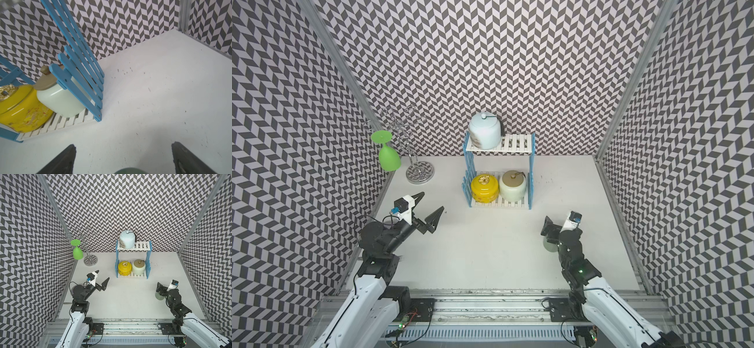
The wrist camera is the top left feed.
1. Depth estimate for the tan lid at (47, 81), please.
23.6cm.
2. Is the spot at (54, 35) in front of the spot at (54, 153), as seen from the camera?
No.
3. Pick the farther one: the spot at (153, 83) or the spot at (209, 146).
The spot at (153, 83).
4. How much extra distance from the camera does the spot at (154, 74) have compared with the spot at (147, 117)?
8.8cm.
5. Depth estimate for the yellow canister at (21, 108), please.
25.4cm.
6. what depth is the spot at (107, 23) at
45.2cm.
